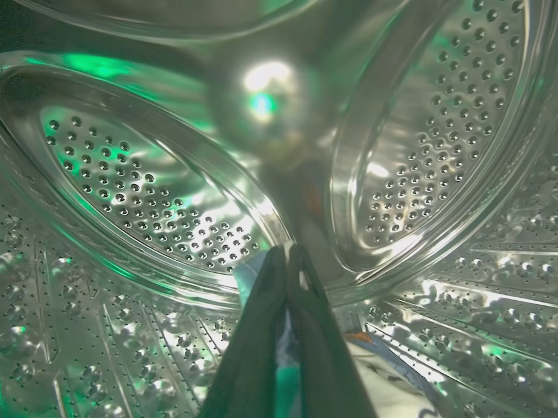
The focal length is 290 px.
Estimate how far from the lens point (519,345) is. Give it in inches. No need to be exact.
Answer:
7 inches
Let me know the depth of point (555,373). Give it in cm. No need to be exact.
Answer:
16 centimeters
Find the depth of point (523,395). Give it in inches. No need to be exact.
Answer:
7 inches
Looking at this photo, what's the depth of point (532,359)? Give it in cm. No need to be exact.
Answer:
17 centimeters
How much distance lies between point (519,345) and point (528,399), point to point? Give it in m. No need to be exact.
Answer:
0.03 meters
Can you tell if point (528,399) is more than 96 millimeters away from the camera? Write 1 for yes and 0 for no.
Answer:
1
